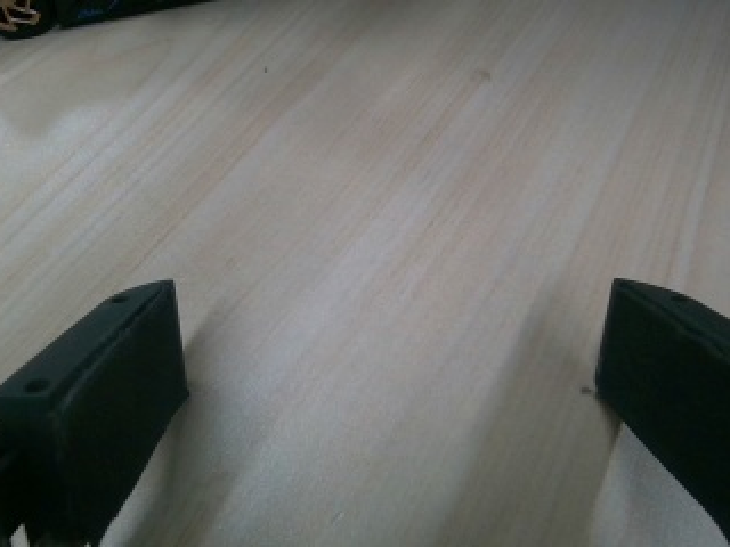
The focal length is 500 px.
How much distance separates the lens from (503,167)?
12.9 cm

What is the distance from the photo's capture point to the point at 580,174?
129mm

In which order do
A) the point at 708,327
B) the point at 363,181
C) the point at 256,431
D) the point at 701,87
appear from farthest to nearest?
the point at 701,87, the point at 363,181, the point at 256,431, the point at 708,327

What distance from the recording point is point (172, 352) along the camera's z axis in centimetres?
8.2

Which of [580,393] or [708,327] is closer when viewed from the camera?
[708,327]

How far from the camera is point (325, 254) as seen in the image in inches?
4.50

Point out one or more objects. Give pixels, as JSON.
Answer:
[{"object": "gold wheel", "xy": [1, 10]}]

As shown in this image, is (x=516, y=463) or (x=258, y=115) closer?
(x=516, y=463)

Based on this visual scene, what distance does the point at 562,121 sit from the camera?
0.14m

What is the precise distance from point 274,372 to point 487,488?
0.05 meters

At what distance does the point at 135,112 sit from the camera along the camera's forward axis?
0.13 metres

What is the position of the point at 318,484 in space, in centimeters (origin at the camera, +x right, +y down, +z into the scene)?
(-0.9, 3.9, 9.1)

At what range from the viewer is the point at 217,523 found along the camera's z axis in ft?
0.28

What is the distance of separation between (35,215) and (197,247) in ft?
0.14

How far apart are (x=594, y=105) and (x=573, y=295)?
62 millimetres

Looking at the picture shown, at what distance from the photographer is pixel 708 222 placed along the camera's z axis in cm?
12.4

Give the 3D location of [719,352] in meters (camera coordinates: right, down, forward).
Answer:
(0.046, 0.010, 0.066)

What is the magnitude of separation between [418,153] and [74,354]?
95 millimetres
